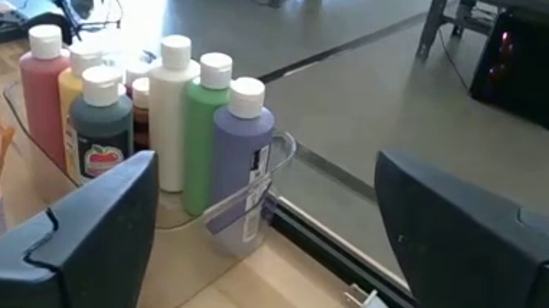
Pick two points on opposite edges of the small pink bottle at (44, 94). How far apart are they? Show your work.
Real size ≈ 12.2 cm
Edges: (44, 25), (44, 151)
Apparent size = 151 - 25 = 126 px
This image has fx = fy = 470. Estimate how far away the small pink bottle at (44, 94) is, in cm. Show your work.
Distance from the camera = focal length × real size / apparent size = 470 × 12.2 / 126 = 45.5 cm
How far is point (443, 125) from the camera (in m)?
2.291
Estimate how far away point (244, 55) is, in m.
2.766
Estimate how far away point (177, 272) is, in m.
0.353
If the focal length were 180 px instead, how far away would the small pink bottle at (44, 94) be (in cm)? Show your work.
Distance from the camera = focal length × real size / apparent size = 180 × 12.2 / 126 = 17.4 cm
